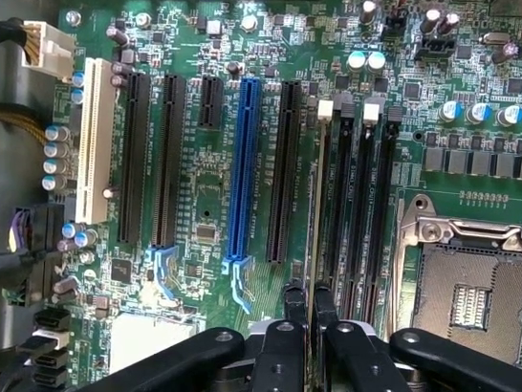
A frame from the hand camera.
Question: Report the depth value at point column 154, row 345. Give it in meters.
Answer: Approx. 0.21 meters

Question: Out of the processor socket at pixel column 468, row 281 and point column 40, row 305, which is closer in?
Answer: The processor socket at pixel column 468, row 281

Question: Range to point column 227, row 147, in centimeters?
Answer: Approx. 20 centimeters

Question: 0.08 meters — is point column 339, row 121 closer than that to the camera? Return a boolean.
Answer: False

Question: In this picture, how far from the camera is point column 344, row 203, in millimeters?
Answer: Approx. 185 millimeters

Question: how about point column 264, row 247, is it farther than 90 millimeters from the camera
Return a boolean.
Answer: True

